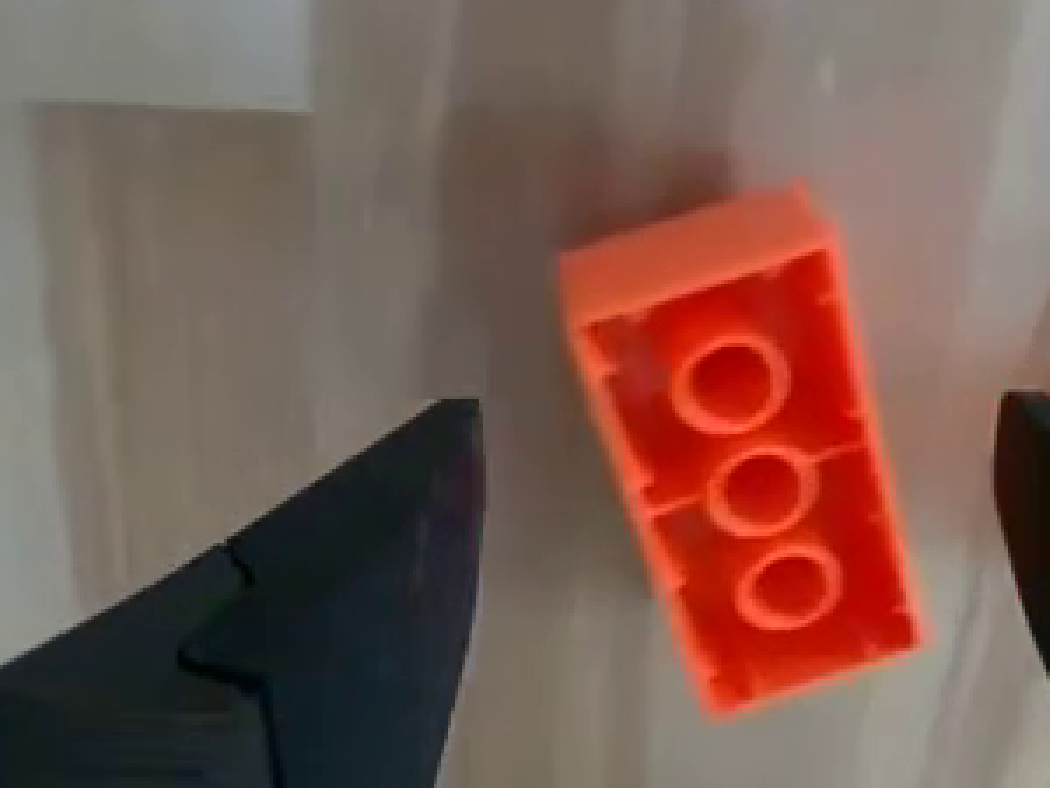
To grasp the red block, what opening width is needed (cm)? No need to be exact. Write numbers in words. Three centimetres.
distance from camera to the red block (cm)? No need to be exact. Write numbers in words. Thirteen centimetres.
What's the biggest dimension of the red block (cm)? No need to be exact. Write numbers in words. Six centimetres.
